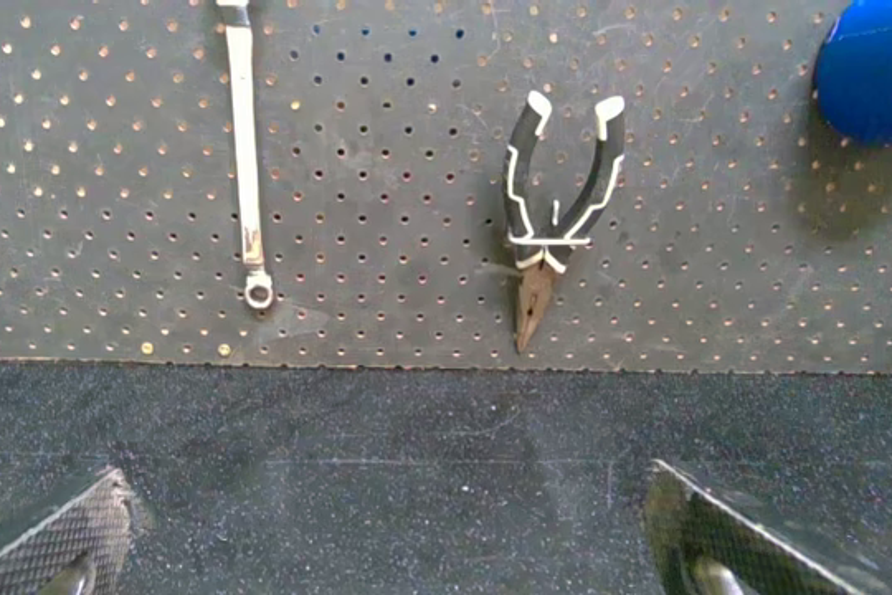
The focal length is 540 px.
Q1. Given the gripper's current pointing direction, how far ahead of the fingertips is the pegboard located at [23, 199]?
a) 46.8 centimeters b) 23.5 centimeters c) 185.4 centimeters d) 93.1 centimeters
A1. b

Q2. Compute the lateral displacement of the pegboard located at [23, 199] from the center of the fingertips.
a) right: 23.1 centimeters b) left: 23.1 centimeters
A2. b

